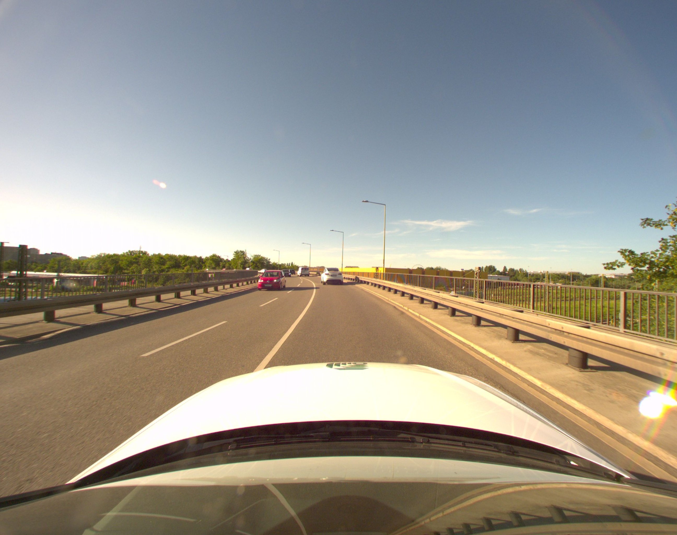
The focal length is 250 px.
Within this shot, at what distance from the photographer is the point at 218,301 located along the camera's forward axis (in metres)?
11.6

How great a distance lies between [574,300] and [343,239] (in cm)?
4282

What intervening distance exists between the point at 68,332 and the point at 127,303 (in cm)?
428

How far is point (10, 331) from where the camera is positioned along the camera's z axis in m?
5.87

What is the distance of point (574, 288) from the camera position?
263 inches

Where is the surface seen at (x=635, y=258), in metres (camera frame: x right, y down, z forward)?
(9.87, -0.24, 8.56)

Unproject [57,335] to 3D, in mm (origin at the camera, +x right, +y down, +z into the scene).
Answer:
(-6785, 1622, 6008)

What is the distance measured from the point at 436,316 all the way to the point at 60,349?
28.0ft

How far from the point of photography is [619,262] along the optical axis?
356 inches

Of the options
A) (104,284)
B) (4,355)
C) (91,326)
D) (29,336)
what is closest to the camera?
(4,355)

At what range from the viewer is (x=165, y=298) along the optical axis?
11.6 m

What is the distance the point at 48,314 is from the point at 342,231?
4258 centimetres

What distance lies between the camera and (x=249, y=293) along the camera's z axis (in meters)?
15.6

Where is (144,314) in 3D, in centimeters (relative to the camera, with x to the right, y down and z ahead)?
(-670, 163, 854)

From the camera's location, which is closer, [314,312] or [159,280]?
[314,312]

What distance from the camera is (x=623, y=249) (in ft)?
29.0

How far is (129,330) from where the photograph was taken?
630 cm

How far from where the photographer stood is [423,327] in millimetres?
6263

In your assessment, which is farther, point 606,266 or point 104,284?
point 104,284

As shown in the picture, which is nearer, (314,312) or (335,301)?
(314,312)

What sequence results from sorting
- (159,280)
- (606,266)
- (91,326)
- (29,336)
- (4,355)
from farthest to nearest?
(159,280)
(606,266)
(91,326)
(29,336)
(4,355)

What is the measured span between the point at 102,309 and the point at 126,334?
3758mm

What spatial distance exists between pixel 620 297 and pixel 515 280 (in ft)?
10.5
